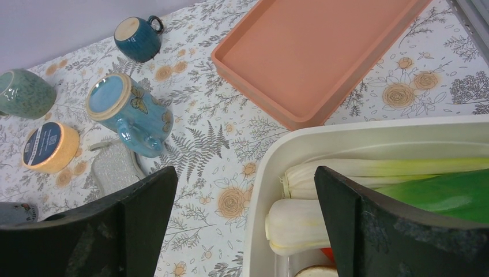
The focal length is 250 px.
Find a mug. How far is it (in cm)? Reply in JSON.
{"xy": [123, 107], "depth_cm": 35.5}
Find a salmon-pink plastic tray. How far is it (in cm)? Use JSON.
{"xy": [303, 47], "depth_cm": 41.1}
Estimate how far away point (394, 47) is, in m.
0.38
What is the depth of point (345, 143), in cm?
29.0
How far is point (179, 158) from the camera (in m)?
0.42
